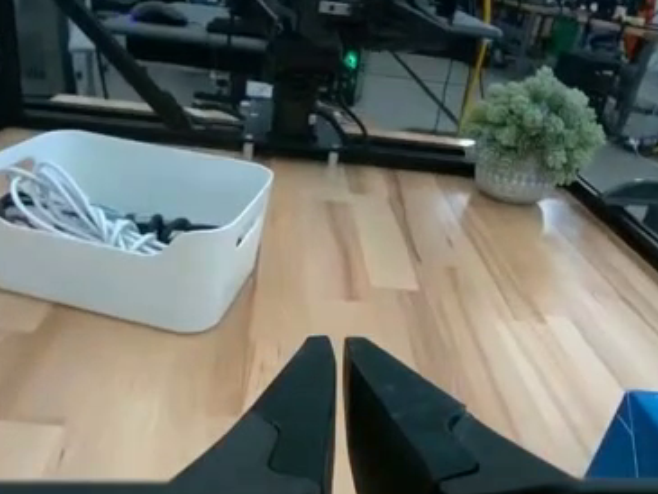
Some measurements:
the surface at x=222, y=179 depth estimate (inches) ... 18.5
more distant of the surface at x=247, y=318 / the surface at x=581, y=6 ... surface at x=581, y=6
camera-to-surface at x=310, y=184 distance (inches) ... 26.4
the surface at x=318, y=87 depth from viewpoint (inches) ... 28.6
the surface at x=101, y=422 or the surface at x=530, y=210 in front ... surface at x=101, y=422
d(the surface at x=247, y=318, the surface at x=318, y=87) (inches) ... 15.7
